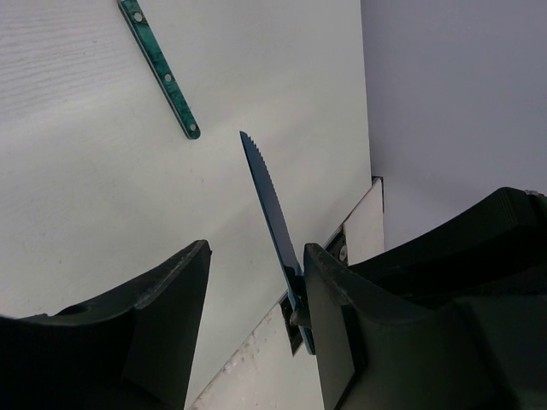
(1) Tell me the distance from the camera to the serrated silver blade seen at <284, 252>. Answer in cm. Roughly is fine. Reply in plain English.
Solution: 16 cm, roughly.
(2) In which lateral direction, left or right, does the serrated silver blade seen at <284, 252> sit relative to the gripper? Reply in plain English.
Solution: Should be right.
